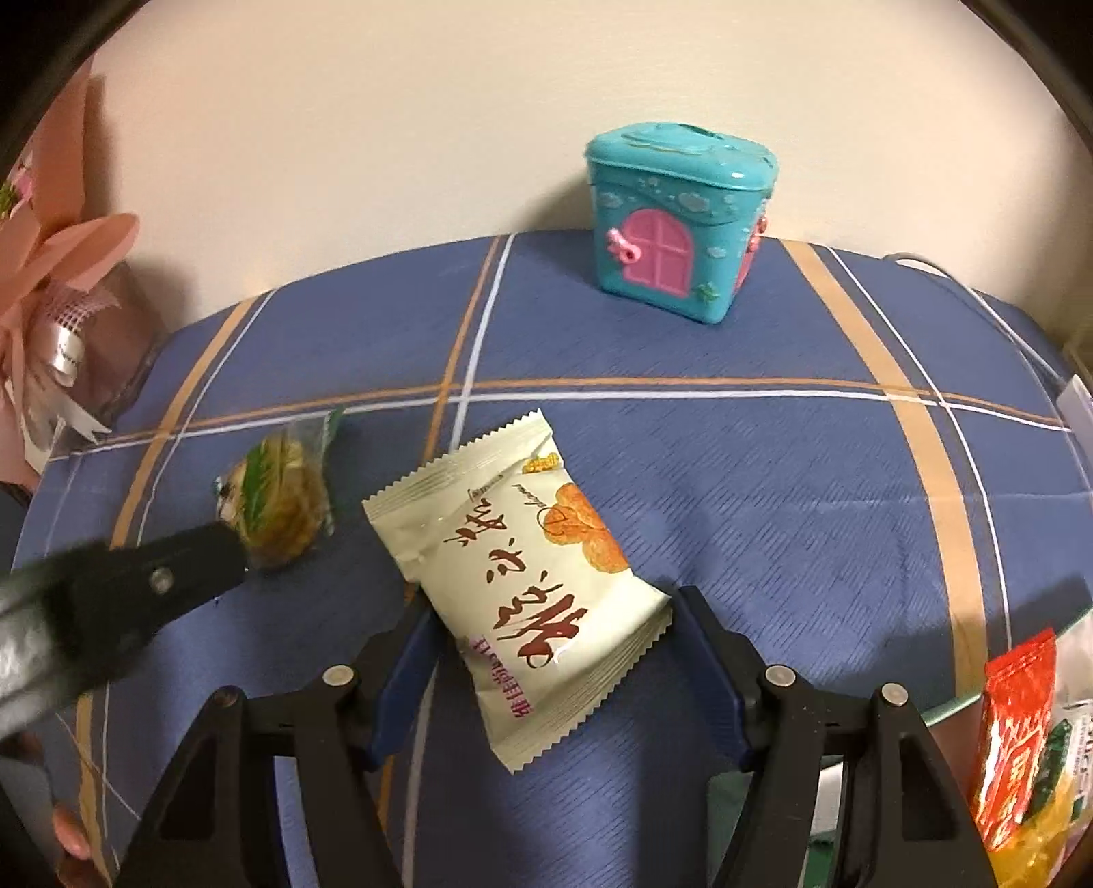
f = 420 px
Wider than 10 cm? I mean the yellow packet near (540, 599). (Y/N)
N.
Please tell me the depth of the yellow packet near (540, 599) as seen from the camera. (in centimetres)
10.0 cm.
